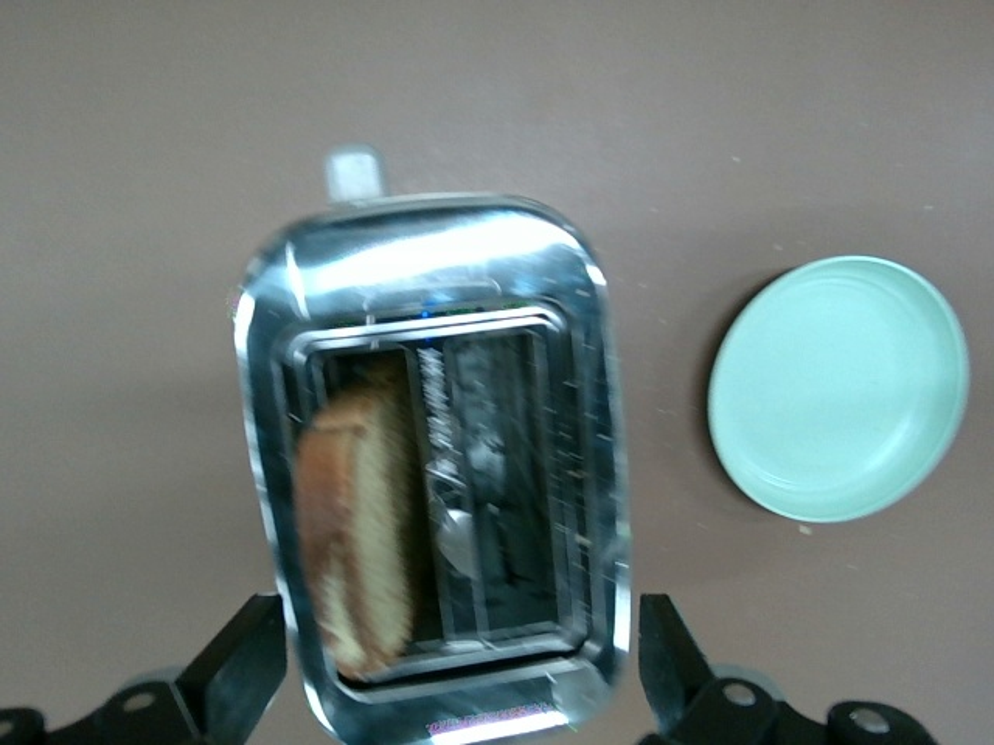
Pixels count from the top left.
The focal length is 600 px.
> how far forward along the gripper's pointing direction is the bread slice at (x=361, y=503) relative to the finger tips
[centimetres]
4.9
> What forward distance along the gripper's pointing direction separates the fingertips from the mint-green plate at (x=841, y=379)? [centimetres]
29.5
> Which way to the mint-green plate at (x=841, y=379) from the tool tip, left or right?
right
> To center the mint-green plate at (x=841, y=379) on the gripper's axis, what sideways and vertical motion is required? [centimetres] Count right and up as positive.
[26.7, 3.6]
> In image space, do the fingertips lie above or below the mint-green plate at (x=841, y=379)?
below
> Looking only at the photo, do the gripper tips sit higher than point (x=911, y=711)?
yes
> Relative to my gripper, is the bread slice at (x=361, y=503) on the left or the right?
left
